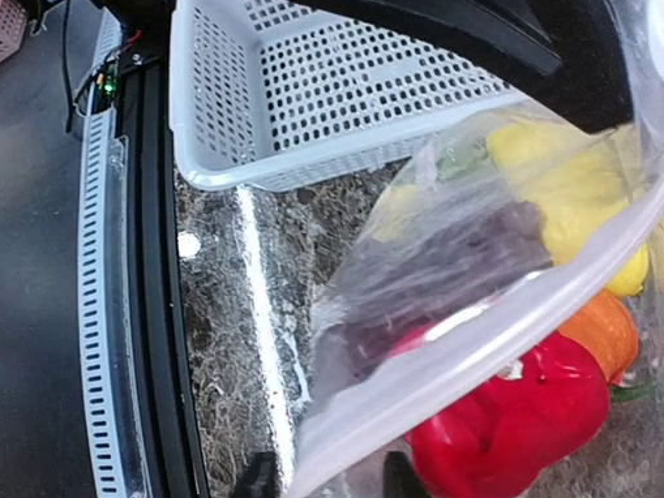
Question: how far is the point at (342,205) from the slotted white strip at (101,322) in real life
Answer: 0.259 m

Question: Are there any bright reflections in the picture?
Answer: Yes, a bright streak of light reflects off the speckled surface.

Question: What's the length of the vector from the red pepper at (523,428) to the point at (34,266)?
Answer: 0.513 m

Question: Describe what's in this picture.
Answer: A clear plastic bag and colourful produce sit on a speckled countertop, with a pale perforated basket behind and a slotted strip beside a black rail on the left.

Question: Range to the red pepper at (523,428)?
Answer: 0.114 m

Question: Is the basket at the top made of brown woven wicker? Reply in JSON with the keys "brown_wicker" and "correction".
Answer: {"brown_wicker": false, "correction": "The basket is pale and looks like plastic, with rows of small holes."}

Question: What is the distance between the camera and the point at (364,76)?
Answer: 0.404 m

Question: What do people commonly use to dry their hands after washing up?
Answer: A towel

